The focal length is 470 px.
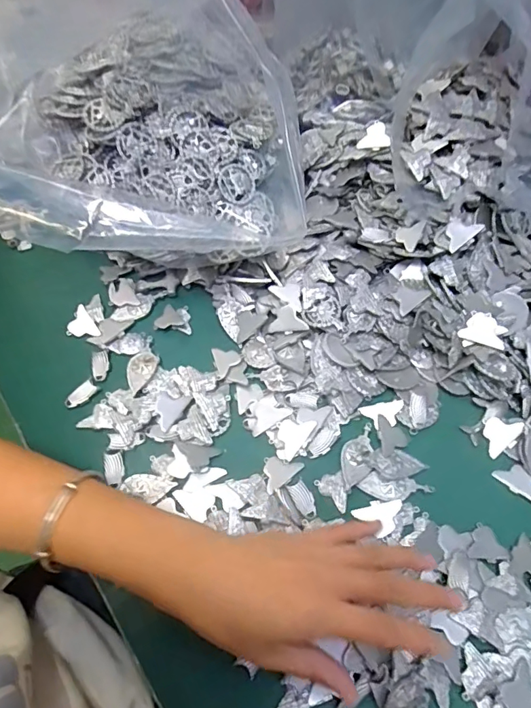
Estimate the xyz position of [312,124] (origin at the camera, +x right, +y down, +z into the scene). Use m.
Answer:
(0.052, -0.253, 0.519)

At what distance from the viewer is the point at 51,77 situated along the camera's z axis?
1.372 feet

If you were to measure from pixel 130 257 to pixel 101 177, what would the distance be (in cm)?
8.8

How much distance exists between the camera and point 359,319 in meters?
0.411

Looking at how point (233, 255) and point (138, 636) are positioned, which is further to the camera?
point (233, 255)

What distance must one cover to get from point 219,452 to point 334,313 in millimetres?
154

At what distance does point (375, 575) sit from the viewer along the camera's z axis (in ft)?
0.897

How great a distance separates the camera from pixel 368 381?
40.3cm

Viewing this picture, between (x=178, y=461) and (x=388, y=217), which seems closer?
(x=178, y=461)

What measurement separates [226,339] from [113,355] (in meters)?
0.104

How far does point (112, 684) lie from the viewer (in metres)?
0.357

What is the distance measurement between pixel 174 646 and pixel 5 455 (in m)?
0.167

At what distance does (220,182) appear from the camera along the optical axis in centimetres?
41.5

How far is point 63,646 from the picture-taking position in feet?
1.208

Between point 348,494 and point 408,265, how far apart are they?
0.211m

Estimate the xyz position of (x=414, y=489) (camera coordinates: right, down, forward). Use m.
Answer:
(0.113, 0.103, 0.359)

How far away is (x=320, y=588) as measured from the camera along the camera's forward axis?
0.259 m

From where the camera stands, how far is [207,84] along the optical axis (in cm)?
43.2

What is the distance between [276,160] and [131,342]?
21.9 cm

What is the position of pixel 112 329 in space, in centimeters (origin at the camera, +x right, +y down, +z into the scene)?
(-14.3, -2.2, 43.9)
